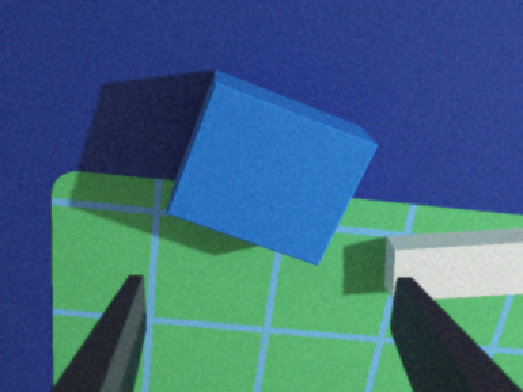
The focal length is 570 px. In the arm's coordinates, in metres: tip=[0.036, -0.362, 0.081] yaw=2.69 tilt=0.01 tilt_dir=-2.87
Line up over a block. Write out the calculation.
Block: pixel (480, 261)
Spot straight below the gripper: (255, 200)
Gap right in the picture ≈ 0.096 m
Gap up in the picture ≈ -0.032 m
Picture right, in the arm's axes = (cos(yaw), sin(yaw)) = (cos(2.69), sin(2.69)) = (-0.900, 0.436)
Picture up, in the arm's axes = (-sin(yaw), cos(yaw)) = (-0.436, -0.900)
Move = gap right × picture right + gap up × picture up = 0.096 × (-0.900, 0.436) + (-0.032) × (-0.436, -0.900) = (-0.072, 0.071) m
Target = tip + move = (0.036, -0.362) + (-0.072, 0.071) = (-0.036, -0.291) m
Distance to move = √((-0.072)² + 0.071²) = 0.101 m
Lined up before the move (within 0.02 m)? 0.101 ≥ 0.02, so no
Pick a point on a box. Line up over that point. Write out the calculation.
Box: pixel (269, 170)
Spot straight below the gripper: (255, 200)
Gap right in the picture ≈ 0.005 m
Gap up in the picture ≈ 0.012 m
Picture right, in the arm's axes = (cos(yaw), sin(yaw)) = (cos(2.69), sin(2.69)) = (-0.900, 0.436)
Picture up, in the arm's axes = (-sin(yaw), cos(yaw)) = (-0.436, -0.900)
Move = gap right × picture right + gap up × picture up = 0.005 × (-0.900, 0.436) + 0.012 × (-0.436, -0.900) = (-0.010, -0.009) m
Target = tip + move = (0.036, -0.362) + (-0.010, -0.009) = (0.026, -0.371) m
Distance to move = √((-0.010)² + (-0.009)²) = 0.013 m
Lined up before the move (within 0.02 m)? 0.013 < 0.02, so yes
